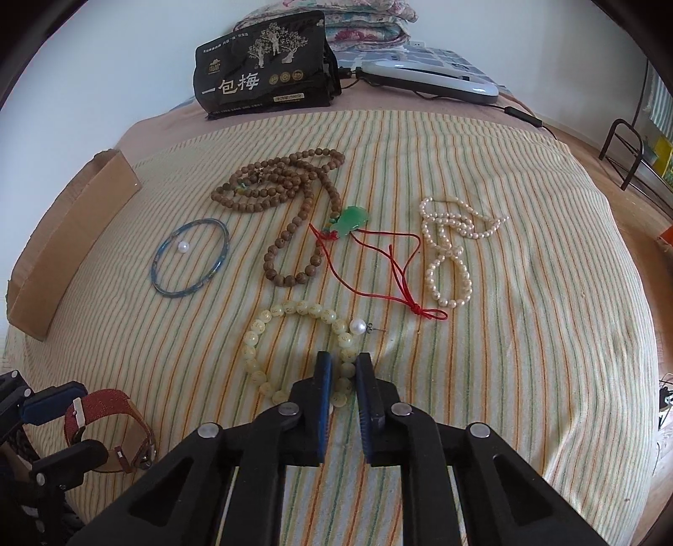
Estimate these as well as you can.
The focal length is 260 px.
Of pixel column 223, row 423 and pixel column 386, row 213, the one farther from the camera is pixel column 386, row 213.
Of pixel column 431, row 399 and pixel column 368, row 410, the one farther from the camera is pixel column 431, row 399.
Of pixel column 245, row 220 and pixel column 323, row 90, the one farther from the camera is pixel column 323, row 90.
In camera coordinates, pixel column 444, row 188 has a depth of 0.174 meters.
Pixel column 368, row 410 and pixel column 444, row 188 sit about 0.167 meters from each other.
